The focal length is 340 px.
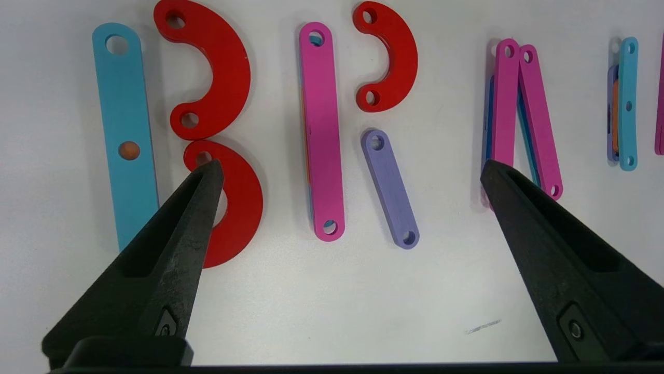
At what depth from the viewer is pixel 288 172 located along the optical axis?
20.7 centimetres

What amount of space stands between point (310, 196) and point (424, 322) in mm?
137

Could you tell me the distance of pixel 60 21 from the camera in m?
0.16

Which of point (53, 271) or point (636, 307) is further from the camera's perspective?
point (53, 271)

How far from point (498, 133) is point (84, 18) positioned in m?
0.27

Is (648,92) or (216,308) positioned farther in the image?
(648,92)

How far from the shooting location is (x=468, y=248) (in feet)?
0.87

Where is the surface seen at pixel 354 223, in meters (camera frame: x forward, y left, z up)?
(0.227, -0.018, -0.026)

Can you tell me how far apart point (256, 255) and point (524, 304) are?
0.793 ft

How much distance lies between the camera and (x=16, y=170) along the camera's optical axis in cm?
15.9

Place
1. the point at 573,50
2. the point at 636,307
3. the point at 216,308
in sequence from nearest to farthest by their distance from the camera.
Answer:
1. the point at 636,307
2. the point at 216,308
3. the point at 573,50

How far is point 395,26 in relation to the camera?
0.21m

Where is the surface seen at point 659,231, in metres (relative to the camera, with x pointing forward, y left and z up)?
(0.355, -0.354, -0.050)

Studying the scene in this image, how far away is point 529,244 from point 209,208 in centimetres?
9.6

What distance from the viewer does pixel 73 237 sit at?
0.17m

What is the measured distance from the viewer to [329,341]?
0.746ft

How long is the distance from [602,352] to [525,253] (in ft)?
0.10

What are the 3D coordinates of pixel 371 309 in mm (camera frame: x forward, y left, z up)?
(237, -30, -89)

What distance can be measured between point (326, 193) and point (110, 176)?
0.379 feet

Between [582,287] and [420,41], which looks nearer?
[582,287]

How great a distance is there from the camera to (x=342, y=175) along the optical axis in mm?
220

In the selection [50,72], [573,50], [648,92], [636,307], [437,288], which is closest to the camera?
[636,307]

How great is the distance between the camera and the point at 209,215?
0.11 metres
